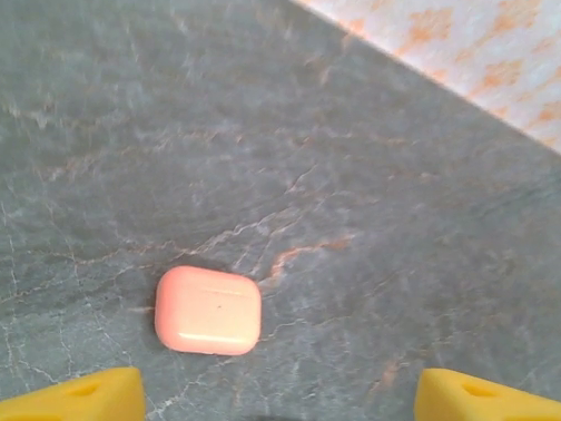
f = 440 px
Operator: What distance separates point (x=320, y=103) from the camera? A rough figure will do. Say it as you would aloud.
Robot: Thirty-nine centimetres.
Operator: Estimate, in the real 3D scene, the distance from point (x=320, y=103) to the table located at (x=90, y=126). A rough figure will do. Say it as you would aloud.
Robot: Twenty centimetres.
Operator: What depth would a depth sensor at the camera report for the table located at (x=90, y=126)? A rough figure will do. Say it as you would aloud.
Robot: Twenty-five centimetres.
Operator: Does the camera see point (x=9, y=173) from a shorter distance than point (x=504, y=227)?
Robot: Yep.
